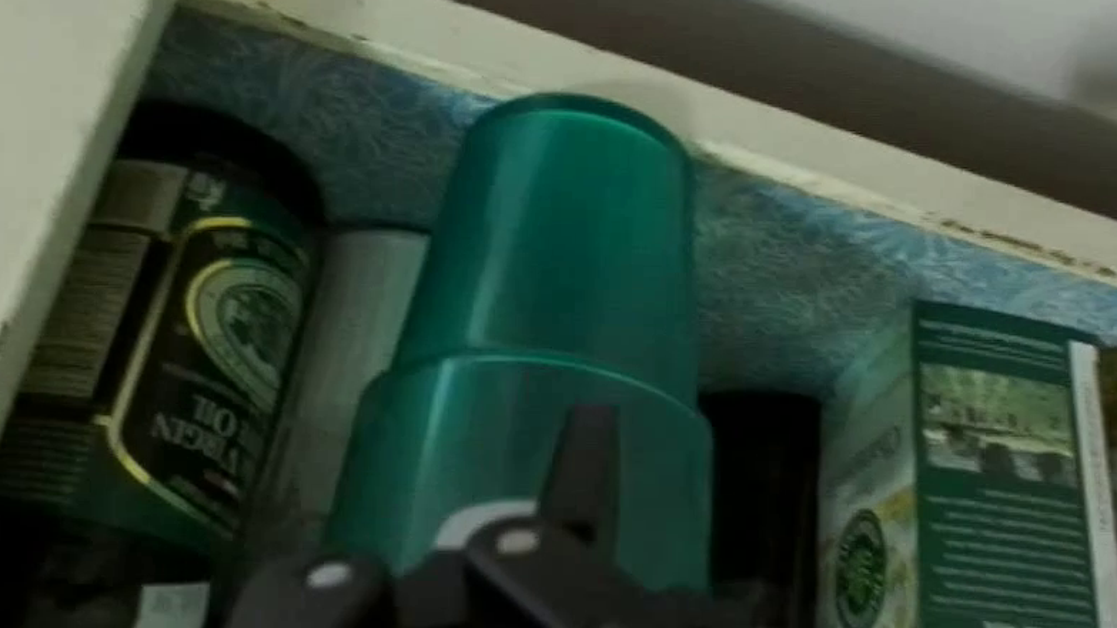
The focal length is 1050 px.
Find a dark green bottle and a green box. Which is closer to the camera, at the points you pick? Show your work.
Dark green bottle: at (236, 340), depth: about 25.8 cm
Green box: at (1017, 510), depth: about 31.5 cm
Compare the depths: 25.8 < 31.5
Closer to the camera: dark green bottle
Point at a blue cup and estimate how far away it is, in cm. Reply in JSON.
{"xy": [575, 253], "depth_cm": 23.6}
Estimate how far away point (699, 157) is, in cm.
28.3
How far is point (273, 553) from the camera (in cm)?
26.9
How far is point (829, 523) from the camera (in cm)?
37.1
